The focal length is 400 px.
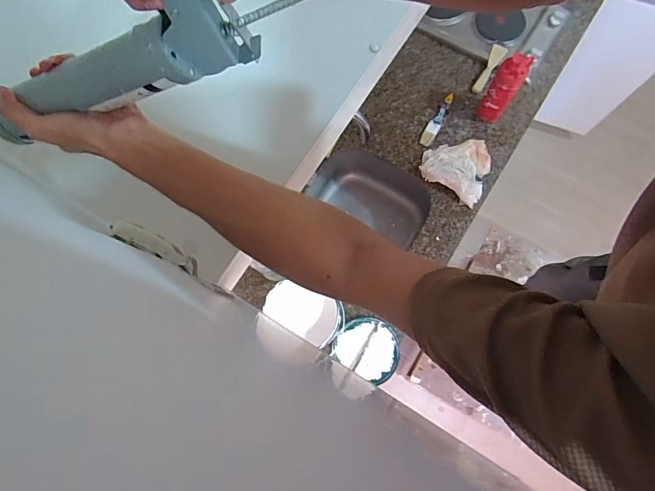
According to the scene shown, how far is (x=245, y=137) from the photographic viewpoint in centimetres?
50.2

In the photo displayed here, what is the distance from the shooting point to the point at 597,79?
202.4 centimetres

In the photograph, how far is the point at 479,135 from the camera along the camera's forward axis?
123.5cm

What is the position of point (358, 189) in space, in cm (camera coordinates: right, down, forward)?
(11.0, -19.8, 143.3)

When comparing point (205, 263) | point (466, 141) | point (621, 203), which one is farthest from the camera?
point (621, 203)

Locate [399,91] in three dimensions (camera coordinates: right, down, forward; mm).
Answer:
(225, -482, 1269)

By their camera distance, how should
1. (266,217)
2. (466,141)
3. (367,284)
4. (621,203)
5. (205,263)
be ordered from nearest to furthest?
(367,284), (266,217), (205,263), (466,141), (621,203)

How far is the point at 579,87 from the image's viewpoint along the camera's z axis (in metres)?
2.070

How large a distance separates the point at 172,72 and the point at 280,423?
1.419 feet

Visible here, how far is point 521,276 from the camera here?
143.3 centimetres

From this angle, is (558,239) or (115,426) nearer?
(115,426)

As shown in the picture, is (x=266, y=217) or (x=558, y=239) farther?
(x=558, y=239)

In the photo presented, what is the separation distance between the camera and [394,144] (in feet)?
4.058

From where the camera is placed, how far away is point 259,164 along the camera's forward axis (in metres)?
0.518

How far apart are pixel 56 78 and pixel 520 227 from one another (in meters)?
2.249

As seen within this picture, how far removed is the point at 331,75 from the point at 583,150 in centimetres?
215.3

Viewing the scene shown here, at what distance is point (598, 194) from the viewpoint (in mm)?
2140

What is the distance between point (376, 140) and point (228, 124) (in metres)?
0.819

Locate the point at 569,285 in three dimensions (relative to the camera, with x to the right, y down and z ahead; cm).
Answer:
(51.5, 8.5, 86.1)

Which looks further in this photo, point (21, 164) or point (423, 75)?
point (423, 75)

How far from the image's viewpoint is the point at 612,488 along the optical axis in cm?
18.9

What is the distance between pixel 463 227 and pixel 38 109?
102.7 cm

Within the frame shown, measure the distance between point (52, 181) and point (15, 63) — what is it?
0.428 feet
